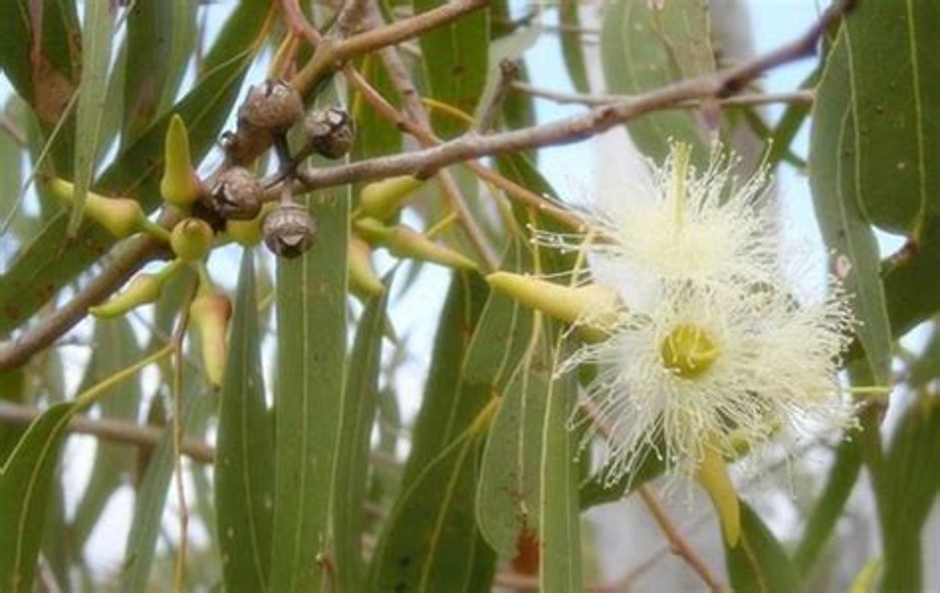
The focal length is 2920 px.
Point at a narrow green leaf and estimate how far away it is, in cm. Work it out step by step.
Position in the image: (845, 207)
Endpoints: (837, 40), (877, 381)
Size in pixels = sqrt((877 - 837)^2 + (381 - 40)^2) = 343 px
Real size ≈ 4.0 cm
Distance from the camera = focal length * real size / size in pixels = 2920 * 4.0 / 343 = 34.1 cm
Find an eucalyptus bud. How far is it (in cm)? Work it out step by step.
Position in the image: (564, 302)
Endpoints: (486, 278), (619, 318)
Size in pixels = sqrt((619 - 486)^2 + (318 - 278)^2) = 139 px
Real size ≈ 1.5 cm
Distance from the camera = focal length * real size / size in pixels = 2920 * 1.5 / 139 = 31.5 cm
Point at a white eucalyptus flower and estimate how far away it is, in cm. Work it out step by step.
Position in the image: (714, 373)
Endpoints: (586, 407), (847, 336)
Size in pixels = sqrt((847 - 586)^2 + (407 - 336)^2) = 270 px
Real size ≈ 3.0 cm
Distance from the camera = focal length * real size / size in pixels = 2920 * 3.0 / 270 = 32.4 cm
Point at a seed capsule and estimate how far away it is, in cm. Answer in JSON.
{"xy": [272, 106], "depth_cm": 31.4}
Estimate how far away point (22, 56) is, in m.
0.352
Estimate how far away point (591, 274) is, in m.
0.329
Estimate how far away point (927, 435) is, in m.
0.446
